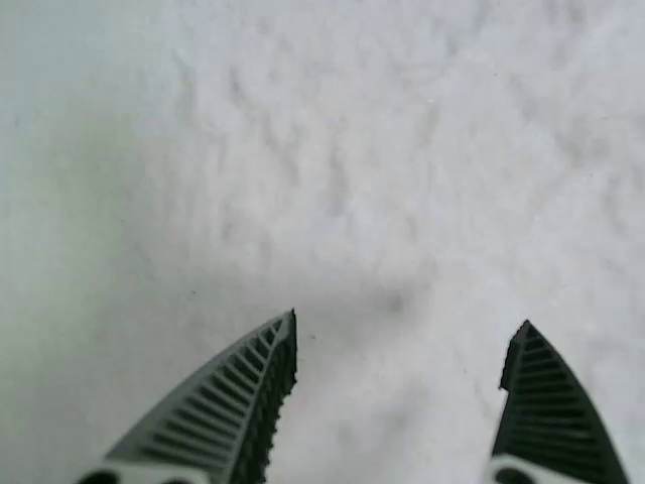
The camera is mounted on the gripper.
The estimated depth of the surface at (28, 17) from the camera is 17 cm.
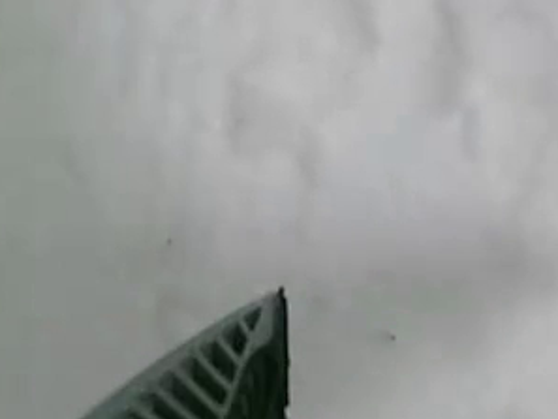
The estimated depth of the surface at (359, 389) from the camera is 15 cm.
